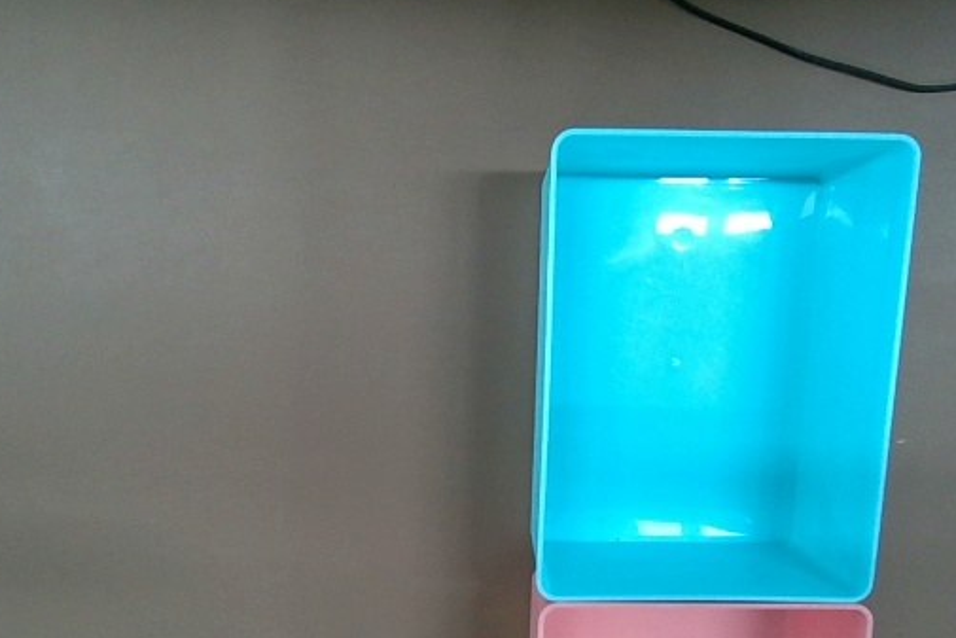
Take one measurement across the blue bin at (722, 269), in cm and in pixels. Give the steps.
Physical size ≈ 31.8 cm
Edge pixels: (717, 599), (732, 133)
Size in pixels = √((732 − 717)² + (599 − 133)²) = 466 px
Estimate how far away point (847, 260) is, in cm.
54.3
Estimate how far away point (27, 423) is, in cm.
60.0
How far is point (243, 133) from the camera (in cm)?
56.5
